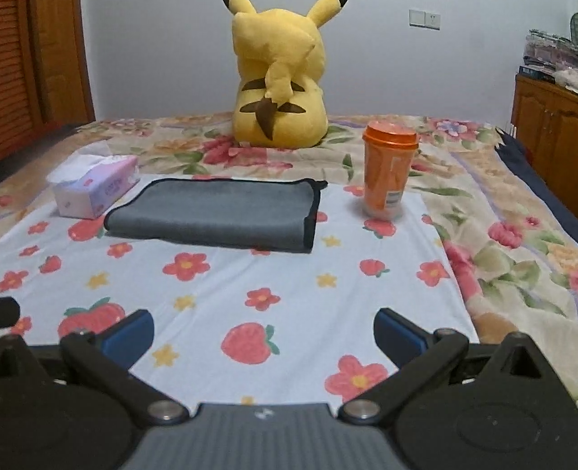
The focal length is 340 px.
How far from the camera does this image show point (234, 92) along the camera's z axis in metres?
1.723

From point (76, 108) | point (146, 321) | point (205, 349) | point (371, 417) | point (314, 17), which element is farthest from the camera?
point (76, 108)

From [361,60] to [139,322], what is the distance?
1788 mm

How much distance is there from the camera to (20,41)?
2.153 feet

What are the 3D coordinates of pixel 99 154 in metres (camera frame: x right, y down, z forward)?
(-0.358, -0.154, 0.547)

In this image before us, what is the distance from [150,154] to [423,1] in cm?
155.9

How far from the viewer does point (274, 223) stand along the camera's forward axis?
432 mm

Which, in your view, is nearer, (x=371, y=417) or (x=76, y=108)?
(x=371, y=417)

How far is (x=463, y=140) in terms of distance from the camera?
0.888 meters

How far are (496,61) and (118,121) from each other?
189.8cm

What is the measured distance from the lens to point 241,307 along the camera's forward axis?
33.8 centimetres

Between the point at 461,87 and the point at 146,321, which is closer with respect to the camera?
the point at 146,321

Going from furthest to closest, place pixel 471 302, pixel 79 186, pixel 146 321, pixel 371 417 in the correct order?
pixel 79 186 > pixel 471 302 > pixel 146 321 > pixel 371 417

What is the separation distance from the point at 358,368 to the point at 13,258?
19.59 inches

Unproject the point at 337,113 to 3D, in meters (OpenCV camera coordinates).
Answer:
(0.273, -0.665, 1.738)

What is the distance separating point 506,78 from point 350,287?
73.09 inches

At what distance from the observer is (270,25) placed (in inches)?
25.58

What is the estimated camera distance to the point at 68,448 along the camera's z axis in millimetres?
37

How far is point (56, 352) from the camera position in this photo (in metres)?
0.075

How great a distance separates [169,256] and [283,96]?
1.574ft

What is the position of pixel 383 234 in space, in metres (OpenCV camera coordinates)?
(0.135, -0.001, 0.462)

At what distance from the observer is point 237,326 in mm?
315

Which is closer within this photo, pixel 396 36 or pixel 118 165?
pixel 118 165
